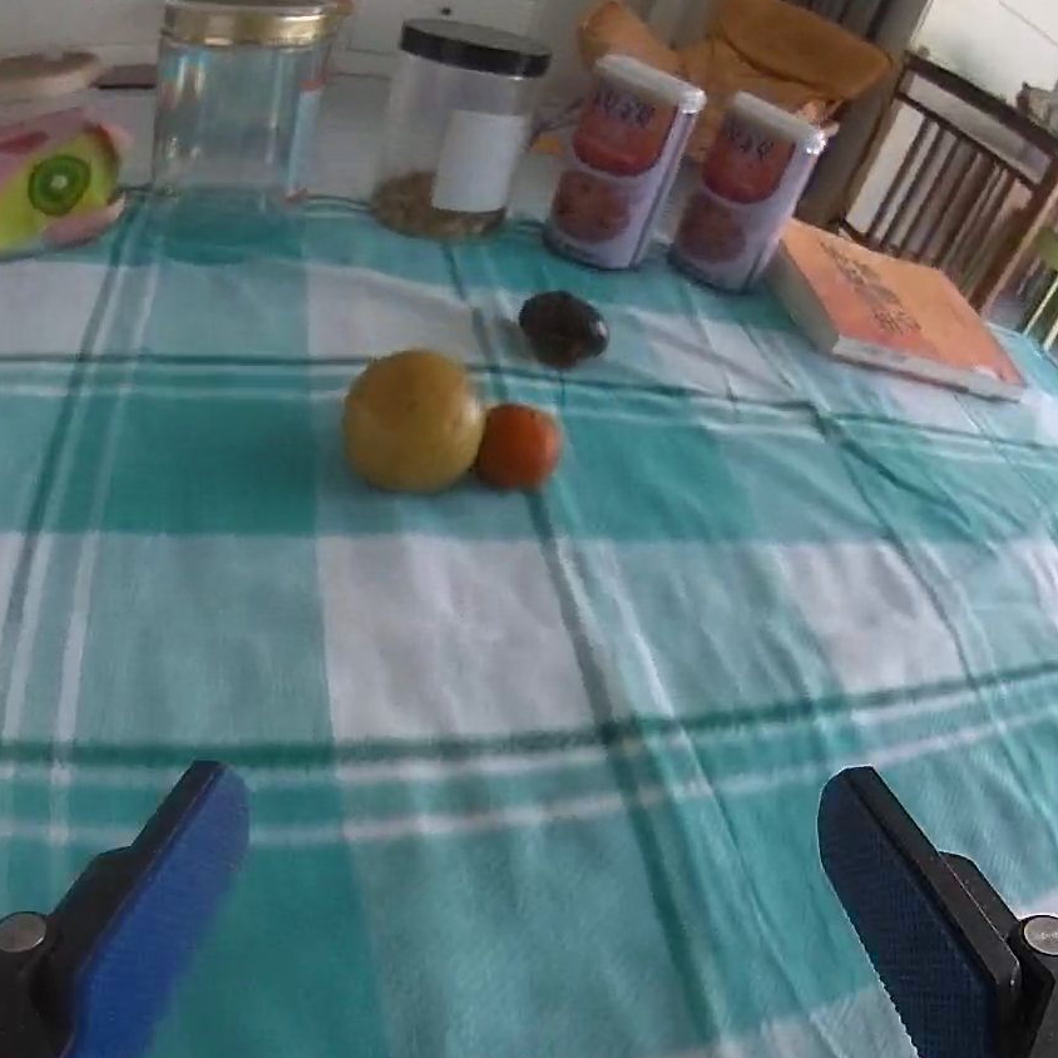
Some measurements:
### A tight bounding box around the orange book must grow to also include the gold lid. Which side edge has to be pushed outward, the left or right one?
left

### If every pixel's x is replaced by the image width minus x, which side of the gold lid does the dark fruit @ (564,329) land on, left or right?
left

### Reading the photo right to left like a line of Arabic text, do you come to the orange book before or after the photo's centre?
before

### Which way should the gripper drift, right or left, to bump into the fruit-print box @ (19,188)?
left

